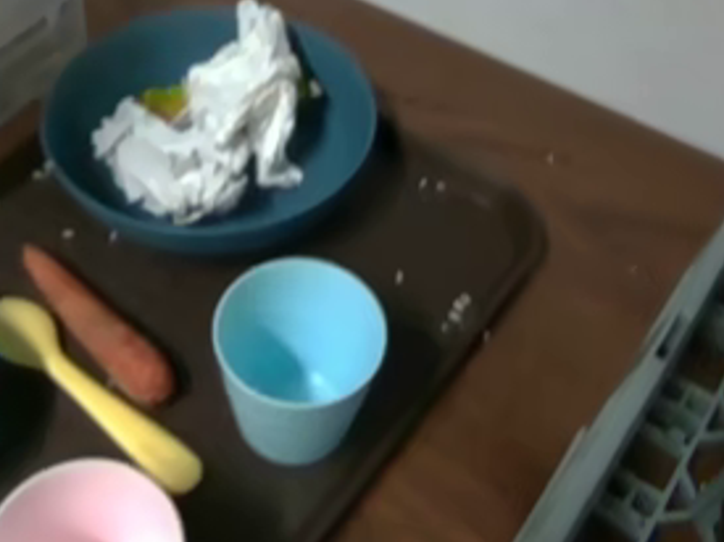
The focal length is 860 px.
Q: how much further back is point (330, 53) compared to point (322, 453)
A: about 12.6 centimeters
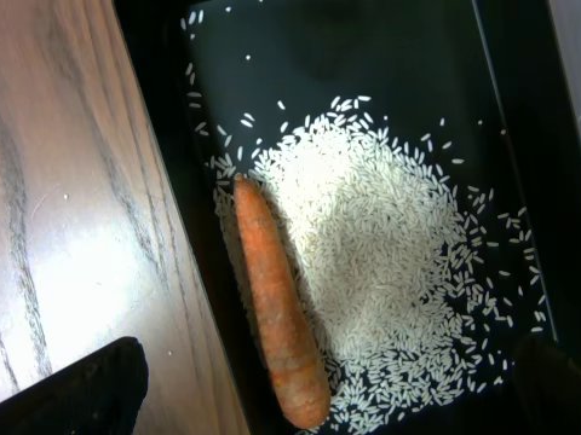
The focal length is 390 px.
Q: how much further back is point (118, 286) compared to point (131, 383)
A: about 11.3 centimeters
